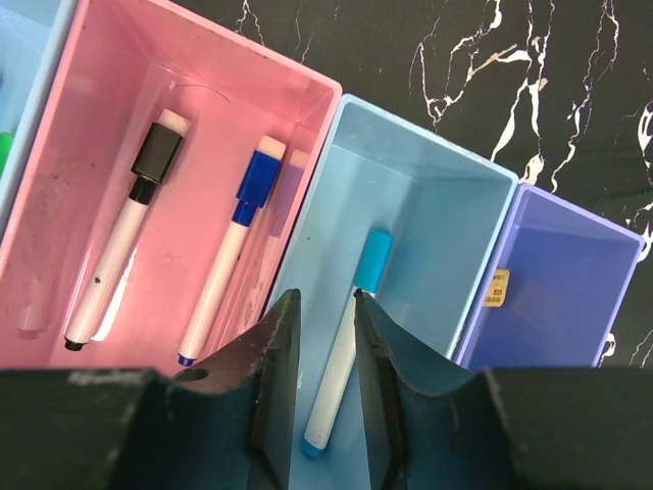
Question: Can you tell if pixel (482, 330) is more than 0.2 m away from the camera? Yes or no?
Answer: Yes

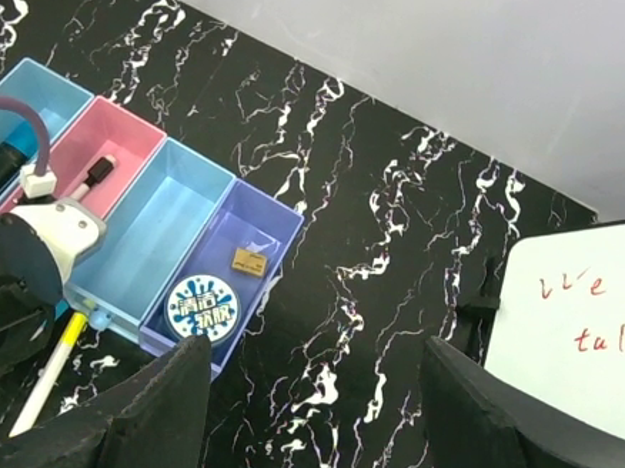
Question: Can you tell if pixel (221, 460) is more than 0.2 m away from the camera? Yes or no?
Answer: Yes

